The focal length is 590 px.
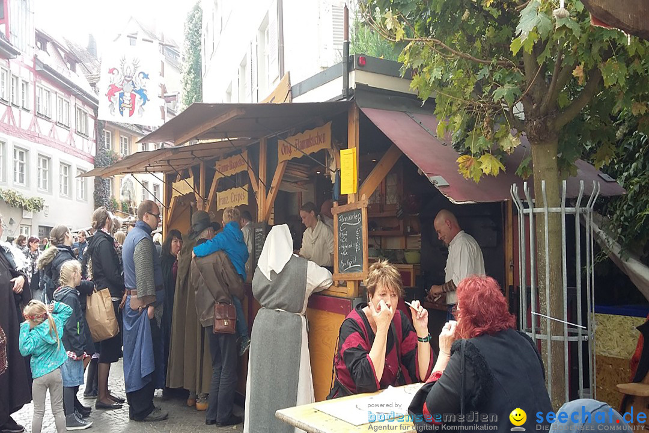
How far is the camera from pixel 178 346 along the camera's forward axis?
7.12 meters

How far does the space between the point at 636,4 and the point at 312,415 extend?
2340 millimetres

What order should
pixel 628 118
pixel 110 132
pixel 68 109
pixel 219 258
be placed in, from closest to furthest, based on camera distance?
pixel 628 118 < pixel 219 258 < pixel 68 109 < pixel 110 132

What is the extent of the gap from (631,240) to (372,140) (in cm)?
288

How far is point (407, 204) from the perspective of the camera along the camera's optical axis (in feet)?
22.6

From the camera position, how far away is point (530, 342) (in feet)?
9.05

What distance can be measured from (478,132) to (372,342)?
1.60 meters

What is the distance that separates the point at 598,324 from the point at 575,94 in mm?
2000

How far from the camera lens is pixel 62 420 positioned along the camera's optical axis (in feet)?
17.1

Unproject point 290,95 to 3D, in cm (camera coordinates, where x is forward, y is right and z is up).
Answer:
(680, -39, 140)

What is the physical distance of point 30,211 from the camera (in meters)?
21.4

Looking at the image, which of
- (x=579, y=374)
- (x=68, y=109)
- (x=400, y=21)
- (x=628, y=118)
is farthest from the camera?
(x=68, y=109)

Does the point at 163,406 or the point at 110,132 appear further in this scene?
the point at 110,132

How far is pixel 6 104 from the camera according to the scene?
2072 cm

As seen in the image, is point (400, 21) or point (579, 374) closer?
point (579, 374)

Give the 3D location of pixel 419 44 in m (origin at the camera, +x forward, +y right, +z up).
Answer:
(4.19, 0.68, 1.22)

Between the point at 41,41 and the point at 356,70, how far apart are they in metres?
24.5

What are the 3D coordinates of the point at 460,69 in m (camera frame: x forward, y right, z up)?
(4.10, 0.95, 1.02)

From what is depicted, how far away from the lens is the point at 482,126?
400 centimetres

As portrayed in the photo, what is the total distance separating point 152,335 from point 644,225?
5.05m

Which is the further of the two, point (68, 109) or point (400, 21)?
point (68, 109)

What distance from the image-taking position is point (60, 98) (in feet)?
82.7

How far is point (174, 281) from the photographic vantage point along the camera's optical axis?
7.68m
